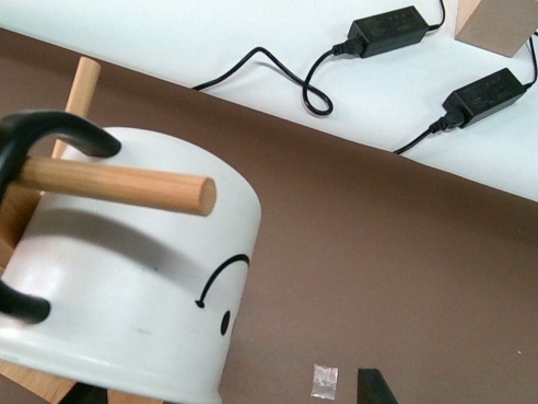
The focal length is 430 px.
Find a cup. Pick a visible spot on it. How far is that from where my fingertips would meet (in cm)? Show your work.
Where the fingertips would meet: at (235, 380), depth: about 16.4 cm
Cup: at (142, 284), depth: about 13.3 cm
Ahead = object depth - fingertip depth = 13.3 - 16.4 = -3.1 cm
Right of the fingertips: about -2.7 cm
Down from the fingertips: about -4.2 cm
Distance = sqrt(ahead^2 + right^2 + down^2) = sqrt((-3.1)^2 + (-2.7)^2 + (-4.2)^2) = 5.9 cm
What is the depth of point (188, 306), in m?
0.14
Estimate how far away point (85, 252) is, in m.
0.13
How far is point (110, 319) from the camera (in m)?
0.13
